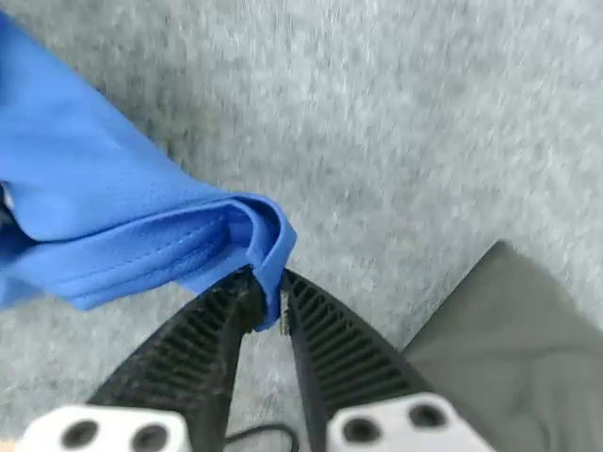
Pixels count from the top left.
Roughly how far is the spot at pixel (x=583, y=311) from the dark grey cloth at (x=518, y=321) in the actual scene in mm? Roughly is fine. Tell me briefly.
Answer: Estimated: 54mm.
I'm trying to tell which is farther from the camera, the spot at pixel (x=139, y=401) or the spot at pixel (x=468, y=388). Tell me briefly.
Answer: The spot at pixel (x=468, y=388) is the more distant one.
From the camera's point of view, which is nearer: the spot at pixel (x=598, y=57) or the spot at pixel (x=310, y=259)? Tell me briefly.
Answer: The spot at pixel (x=310, y=259) is closest.
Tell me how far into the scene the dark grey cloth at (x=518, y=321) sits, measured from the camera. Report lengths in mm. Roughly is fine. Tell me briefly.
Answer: Estimated at 234mm.
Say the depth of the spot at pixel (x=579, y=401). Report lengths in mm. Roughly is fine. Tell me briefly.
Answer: The depth is 241mm.
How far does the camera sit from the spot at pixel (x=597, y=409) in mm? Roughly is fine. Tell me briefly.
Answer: 244mm.
